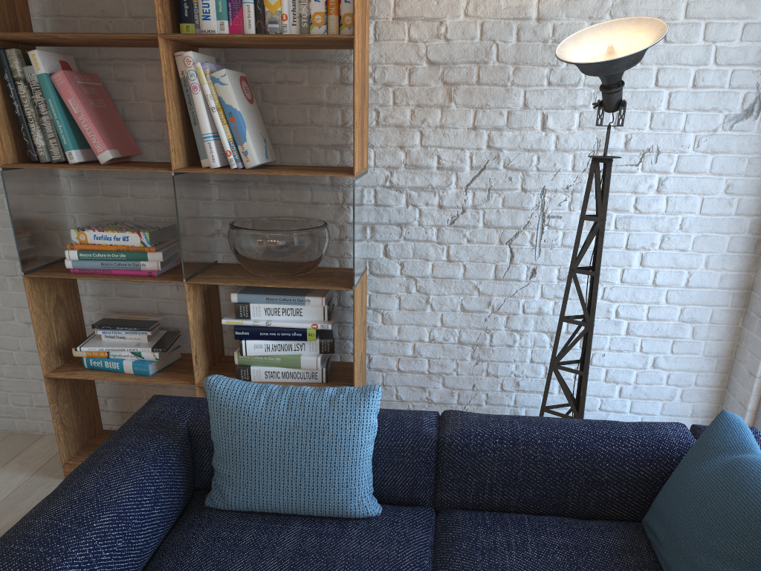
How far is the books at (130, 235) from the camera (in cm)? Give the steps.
Opposite edges: (70, 231), (176, 235)
Actual size ≈ 43.3 cm
Apparent size = √((176 − 70)² + (235 − 231)²) = 106 px
Focal length ≈ 650 px
Depth = focal length × actual size ÷ apparent size = 650 × 43.3 ÷ 106 = 265.5 cm
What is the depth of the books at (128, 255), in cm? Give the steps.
Opposite edges: (65, 258), (178, 249)
Actual size ≈ 46.0 cm
Apparent size = √((178 − 65)² + (258 − 249)²) = 113 px
Depth = focal length × actual size ÷ apparent size = 650 × 46.0 ÷ 113 = 264.6 cm
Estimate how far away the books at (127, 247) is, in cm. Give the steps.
Opposite edges: (66, 248), (177, 241)
Actual size ≈ 45.5 cm
Apparent size = √((177 − 66)² + (248 − 241)²) = 111 px
Depth = focal length × actual size ÷ apparent size = 650 × 45.5 ÷ 111 = 266.4 cm
